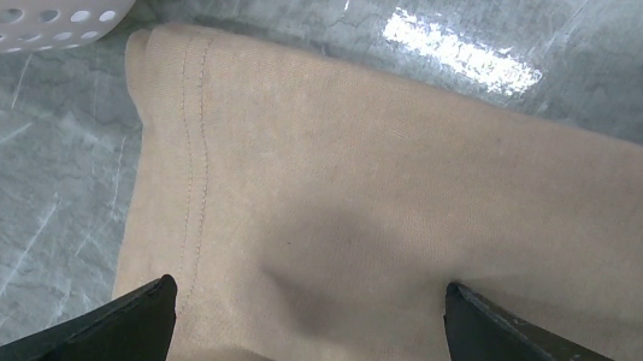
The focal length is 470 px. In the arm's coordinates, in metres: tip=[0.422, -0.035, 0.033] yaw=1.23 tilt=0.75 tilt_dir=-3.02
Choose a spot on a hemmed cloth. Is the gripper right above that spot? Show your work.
Hemmed cloth: at (366, 185)
Where the gripper would land: (333, 275)
Error right in the image ≈ 0.012 m
Error up in the image ≈ 0.033 m
Image right, in the arm's axes = (cos(yaw), sin(yaw)) = (cos(1.23), sin(1.23)) = (0.334, 0.942)
Image up, in the arm's axes = (-sin(yaw), cos(yaw)) = (-0.942, 0.334)
Move = error right × image right + error up × image up = 0.012 × (0.334, 0.942) + 0.033 × (-0.942, 0.334) = (-0.027, 0.022) m
Goal = tip + move = (0.422, -0.035) + (-0.027, 0.022) = (0.395, -0.013) m
Distance to move = √((-0.027)² + 0.022²) = 0.035 m
Lined up (within 0.02 m)? 0.035 ≥ 0.02, so no
